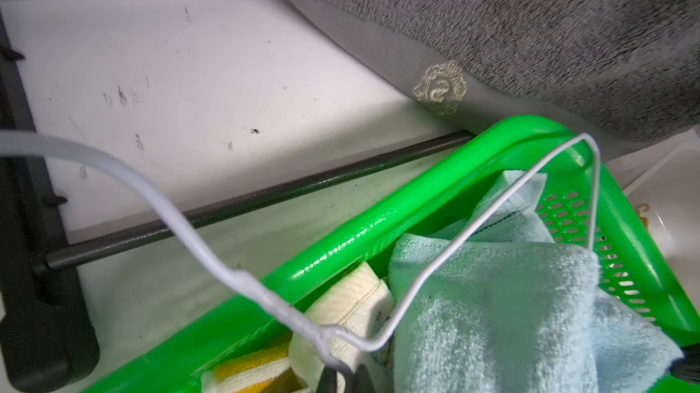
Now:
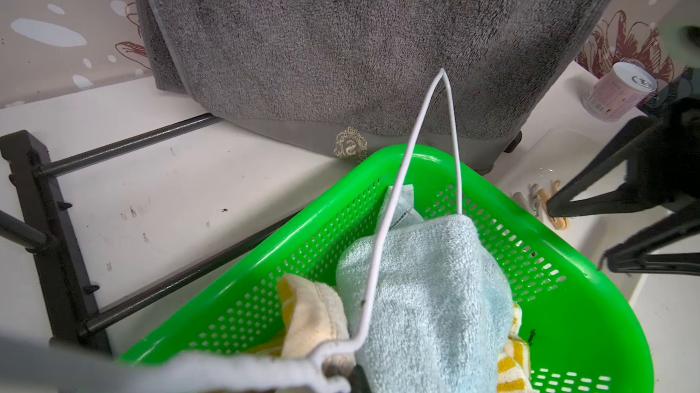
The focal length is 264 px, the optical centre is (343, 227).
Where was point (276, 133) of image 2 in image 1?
[345, 35]
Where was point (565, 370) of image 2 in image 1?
out of view
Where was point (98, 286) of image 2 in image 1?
[64, 199]
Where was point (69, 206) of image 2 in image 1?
[20, 57]
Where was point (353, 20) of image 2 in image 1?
out of view
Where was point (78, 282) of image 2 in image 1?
[34, 188]
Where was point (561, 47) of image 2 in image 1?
out of view
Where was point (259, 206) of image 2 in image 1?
[301, 138]
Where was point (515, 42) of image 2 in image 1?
out of view
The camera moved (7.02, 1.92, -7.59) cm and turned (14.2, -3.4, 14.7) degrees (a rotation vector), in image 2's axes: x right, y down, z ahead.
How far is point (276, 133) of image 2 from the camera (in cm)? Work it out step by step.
In image 1: (345, 35)
Lens distortion: small, but non-square pixels can throw off triangulation
Estimated depth ~ 34.3 cm
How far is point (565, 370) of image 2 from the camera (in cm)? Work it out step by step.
In image 1: out of view, so can't triangulate
Estimated depth ~ 23.1 cm
